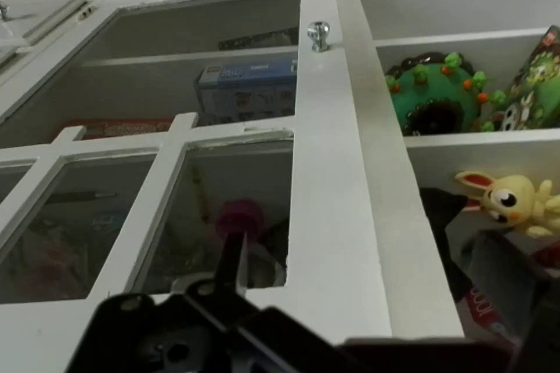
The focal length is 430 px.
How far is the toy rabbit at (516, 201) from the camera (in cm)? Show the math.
True size ≈ 5.6 cm
Edge pixels: (512, 226), (521, 175)
Apparent size = √((521 − 512)² + (226 − 175)²) = 52 px
Depth = focal length × true size ÷ apparent size = 430 × 5.6 ÷ 52 = 46.3 cm
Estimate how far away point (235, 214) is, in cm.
49.3
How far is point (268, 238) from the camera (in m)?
0.501
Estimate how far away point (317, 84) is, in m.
0.477
